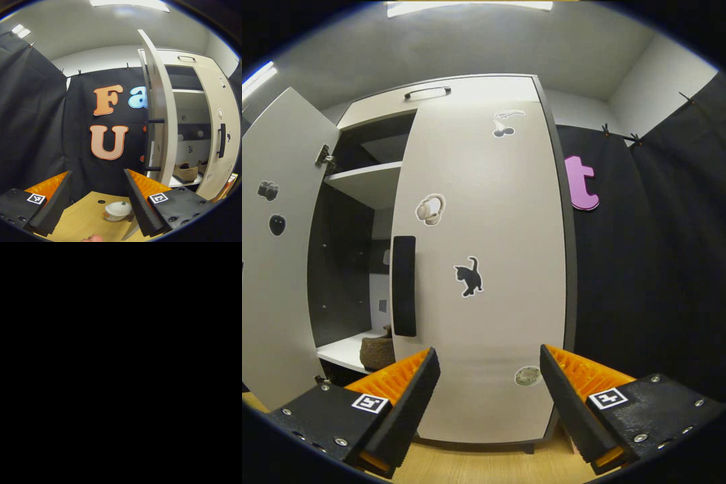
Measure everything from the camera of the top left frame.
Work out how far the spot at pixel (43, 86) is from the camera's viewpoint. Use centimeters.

63.8 centimeters.

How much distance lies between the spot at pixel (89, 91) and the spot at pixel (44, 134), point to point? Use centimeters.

64.1 centimeters.

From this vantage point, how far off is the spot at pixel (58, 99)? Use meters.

0.836 meters.

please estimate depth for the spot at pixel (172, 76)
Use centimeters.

53.1 centimeters.

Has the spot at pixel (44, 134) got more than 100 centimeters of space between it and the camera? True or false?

False.

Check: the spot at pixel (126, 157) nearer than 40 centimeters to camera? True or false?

False.

